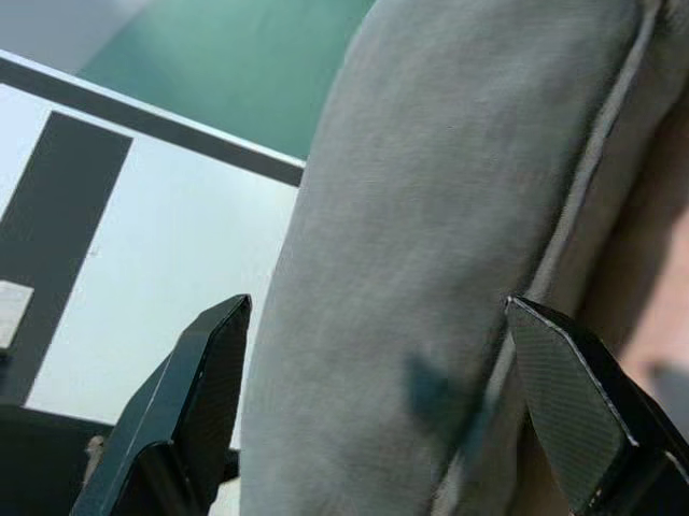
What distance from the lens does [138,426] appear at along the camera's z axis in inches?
2.66

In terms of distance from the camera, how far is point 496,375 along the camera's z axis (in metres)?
0.141

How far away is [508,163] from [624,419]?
0.096 meters

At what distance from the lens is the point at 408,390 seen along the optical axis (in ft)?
0.479

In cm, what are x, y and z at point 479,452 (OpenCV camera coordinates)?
(4.5, 6.6, 14.3)

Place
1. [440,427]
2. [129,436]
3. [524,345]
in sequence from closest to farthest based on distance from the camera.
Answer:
[129,436], [524,345], [440,427]

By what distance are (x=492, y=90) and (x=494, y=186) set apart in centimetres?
3.5

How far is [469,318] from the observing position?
143 millimetres

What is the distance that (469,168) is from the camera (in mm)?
150

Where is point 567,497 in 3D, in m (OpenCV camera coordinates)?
(0.042, 0.046, 0.081)

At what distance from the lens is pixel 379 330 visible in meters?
0.155

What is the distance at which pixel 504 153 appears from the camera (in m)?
0.147

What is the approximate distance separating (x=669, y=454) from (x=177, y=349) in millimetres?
83

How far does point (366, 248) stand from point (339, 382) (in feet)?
0.168

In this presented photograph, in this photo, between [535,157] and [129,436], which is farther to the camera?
[535,157]

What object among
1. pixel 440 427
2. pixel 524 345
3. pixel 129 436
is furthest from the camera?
pixel 440 427

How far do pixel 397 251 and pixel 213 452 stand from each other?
0.317ft

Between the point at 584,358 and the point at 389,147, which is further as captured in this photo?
the point at 389,147

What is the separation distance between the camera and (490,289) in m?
0.143

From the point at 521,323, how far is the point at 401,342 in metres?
0.051

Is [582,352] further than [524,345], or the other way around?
[524,345]

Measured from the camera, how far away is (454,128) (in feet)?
0.511

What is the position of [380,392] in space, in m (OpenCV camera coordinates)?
(0.013, 0.048, 0.150)
